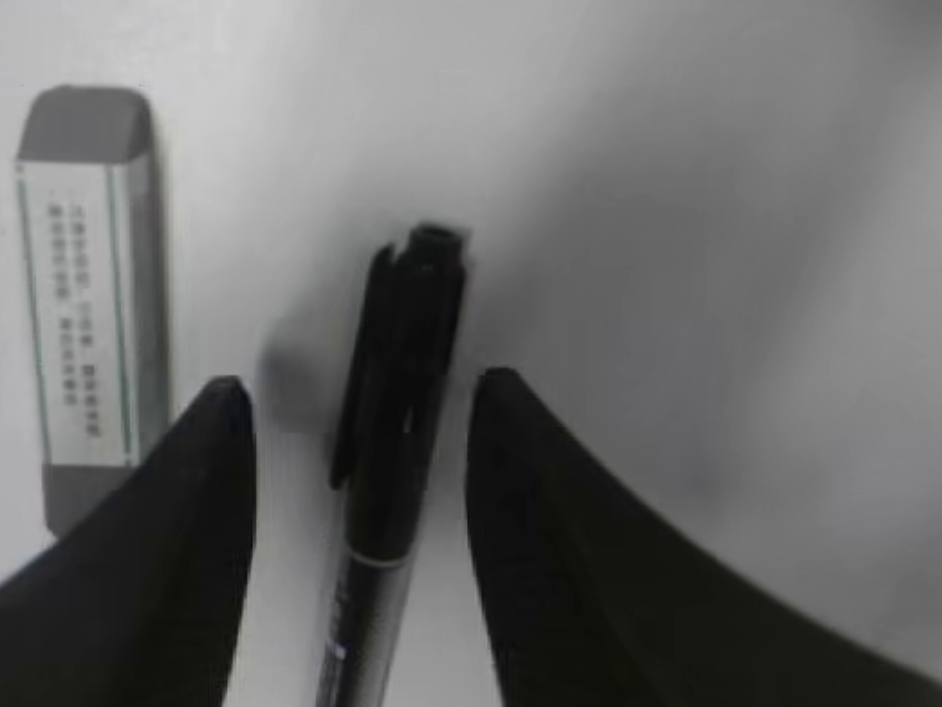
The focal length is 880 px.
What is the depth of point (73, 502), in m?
0.132
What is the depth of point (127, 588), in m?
0.071
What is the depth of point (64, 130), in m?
0.120
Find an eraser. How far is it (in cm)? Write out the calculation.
Location: (92, 296)
Endpoints: (31, 313), (167, 301)
Apparent span = √((167 − 31)² + (313 − 301)²) = 137 px
Actual span ≈ 1.9 cm
Depth = focal length × actual span / apparent span = 880 × 1.9 / 137 = 12.2 cm
